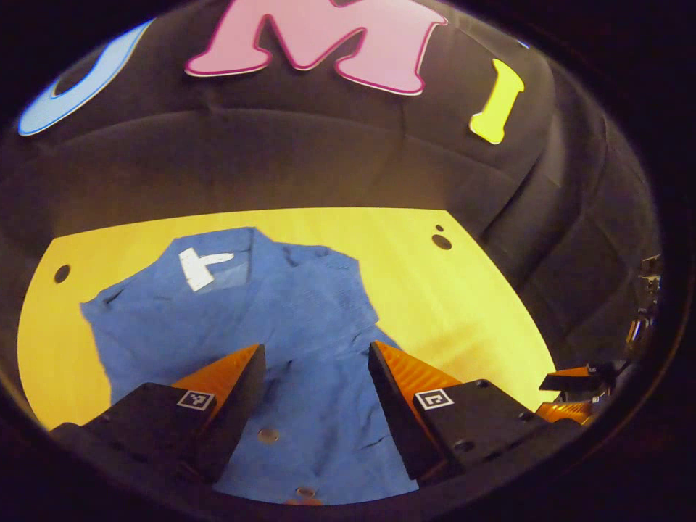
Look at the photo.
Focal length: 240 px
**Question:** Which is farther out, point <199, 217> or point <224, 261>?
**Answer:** point <199, 217>

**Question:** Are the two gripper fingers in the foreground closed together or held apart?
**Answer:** The two gripper fingers are held apart.

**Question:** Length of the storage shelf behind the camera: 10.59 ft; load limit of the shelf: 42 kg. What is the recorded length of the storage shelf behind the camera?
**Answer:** 10.59 ft

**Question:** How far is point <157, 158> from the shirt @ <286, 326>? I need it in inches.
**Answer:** 14.0

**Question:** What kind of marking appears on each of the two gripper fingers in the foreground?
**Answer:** A small black-and-white square marker

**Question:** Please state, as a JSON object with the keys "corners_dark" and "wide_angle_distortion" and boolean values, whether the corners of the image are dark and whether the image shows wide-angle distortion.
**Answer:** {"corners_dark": true, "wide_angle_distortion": true}

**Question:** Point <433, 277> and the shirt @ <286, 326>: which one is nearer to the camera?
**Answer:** shirt @ <286, 326>

